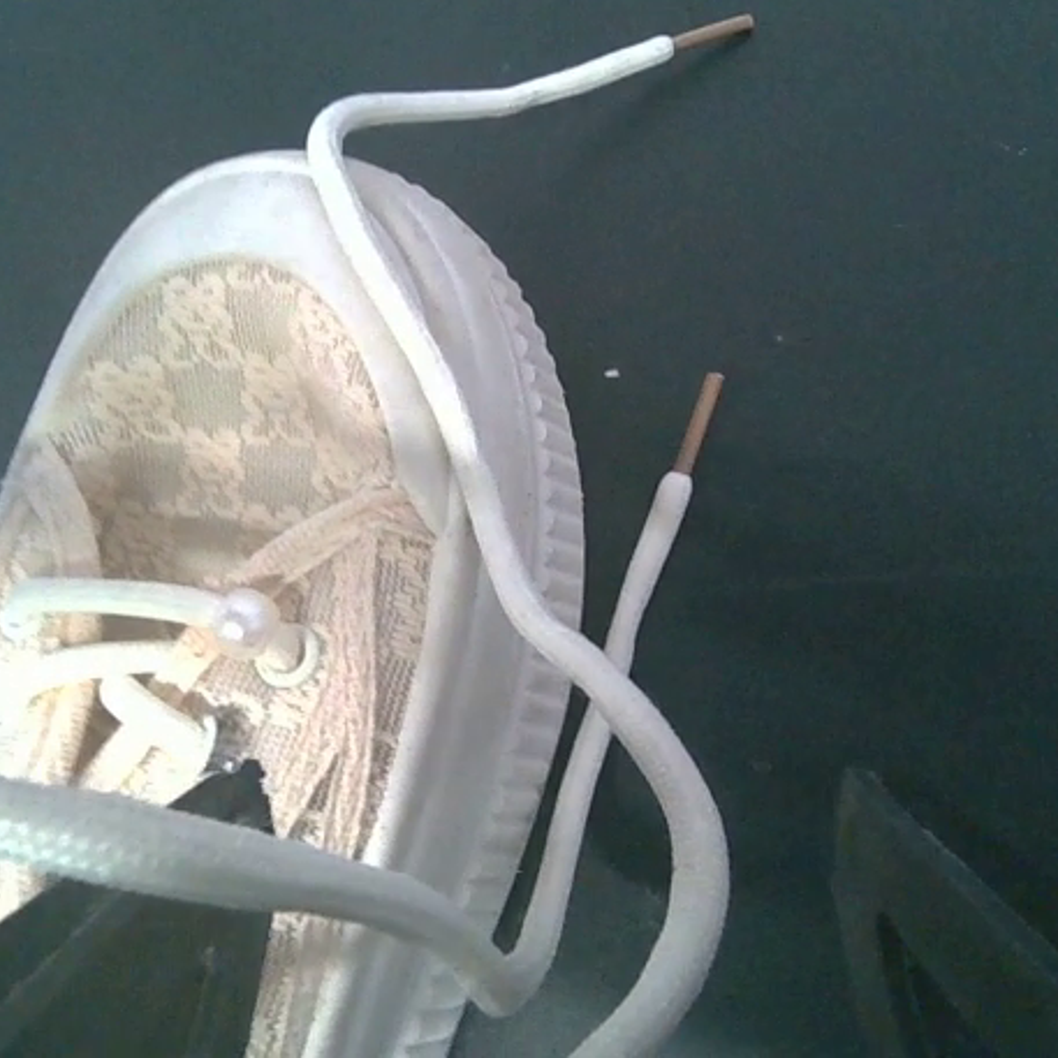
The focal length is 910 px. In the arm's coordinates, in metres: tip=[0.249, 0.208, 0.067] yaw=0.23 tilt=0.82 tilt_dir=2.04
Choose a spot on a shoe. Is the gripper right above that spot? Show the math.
Shoe: pixel (283, 542)
Spot straight below the gripper: (640, 822)
Offset right in the picture ≈ -0.042 m
Offset up in the picture ≈ 0.036 m
Picture right, in the arm's axes = (cos(yaw), sin(yaw)) = (cos(0.23), sin(0.23)) = (0.974, 0.228)
Picture up, in the arm's axes = (-sin(yaw), cos(yaw)) = (-0.228, 0.974)
Move = offset right × picture right + offset up × picture up = -0.042 × (0.974, 0.228) + 0.036 × (-0.228, 0.974) = (-0.049, 0.025) m
Target = tip + move = (0.249, 0.208) + (-0.049, 0.025) = (0.200, 0.233) m
Distance to move = √((-0.049)² + 0.025²) = 0.055 m
Lined up (within 0.02 m)? 0.055 ≥ 0.02, so no
